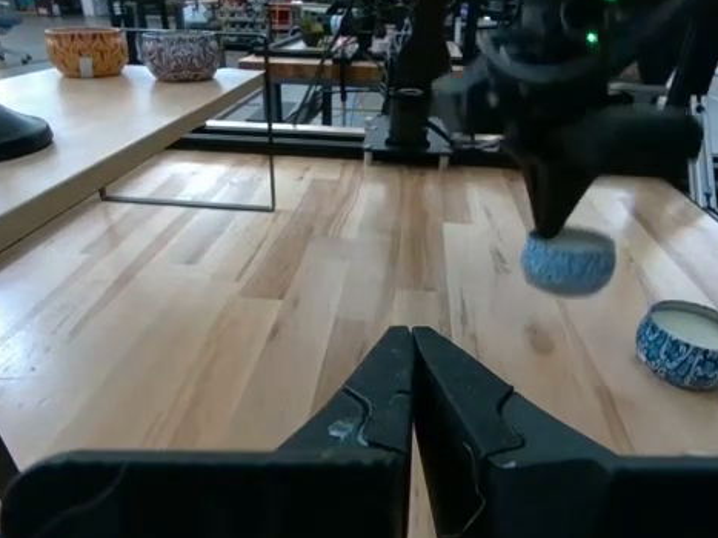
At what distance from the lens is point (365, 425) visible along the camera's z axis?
65 mm

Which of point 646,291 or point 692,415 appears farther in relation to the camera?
point 646,291

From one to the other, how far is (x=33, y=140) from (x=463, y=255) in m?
0.352

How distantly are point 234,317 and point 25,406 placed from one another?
0.466 feet

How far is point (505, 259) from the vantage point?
0.475 meters

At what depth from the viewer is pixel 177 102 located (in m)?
0.359

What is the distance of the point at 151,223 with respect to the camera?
20.96 inches

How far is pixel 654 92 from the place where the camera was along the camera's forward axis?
2.248 ft

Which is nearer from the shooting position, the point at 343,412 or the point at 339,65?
the point at 343,412

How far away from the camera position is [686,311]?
33.4cm

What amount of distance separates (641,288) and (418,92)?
1.295 ft

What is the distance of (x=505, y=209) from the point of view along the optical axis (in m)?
0.582

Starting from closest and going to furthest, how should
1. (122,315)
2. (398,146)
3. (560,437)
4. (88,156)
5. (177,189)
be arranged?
1. (560,437)
2. (88,156)
3. (122,315)
4. (177,189)
5. (398,146)

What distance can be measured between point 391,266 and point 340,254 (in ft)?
0.172

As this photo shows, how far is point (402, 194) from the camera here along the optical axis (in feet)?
2.040

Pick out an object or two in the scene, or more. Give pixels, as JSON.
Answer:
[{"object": "cup", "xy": [568, 265]}]

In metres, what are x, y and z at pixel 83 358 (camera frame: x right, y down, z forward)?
(-0.187, 0.061, 0.339)

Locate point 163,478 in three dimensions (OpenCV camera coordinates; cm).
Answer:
(-1.4, 1.5, 3.5)
